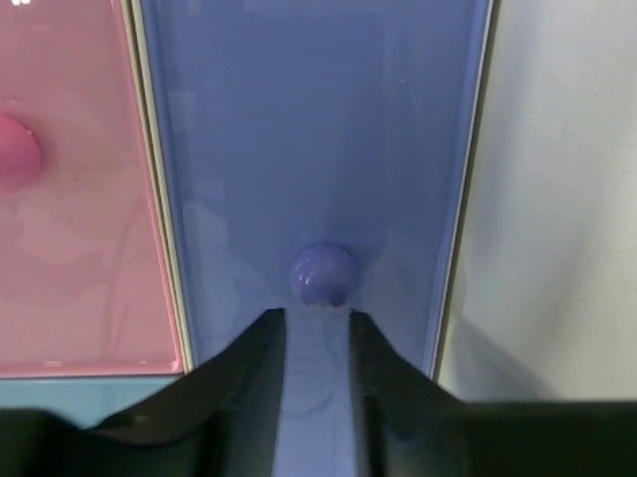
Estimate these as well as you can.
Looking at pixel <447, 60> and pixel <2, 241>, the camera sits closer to pixel <447, 60>.
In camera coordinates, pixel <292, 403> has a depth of 17.7 cm.
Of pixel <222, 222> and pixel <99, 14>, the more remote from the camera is pixel <222, 222>.
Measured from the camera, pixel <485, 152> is 12.9 cm away.
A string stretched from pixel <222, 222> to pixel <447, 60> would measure 7.1 cm.
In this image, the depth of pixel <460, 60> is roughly 12.7 cm.
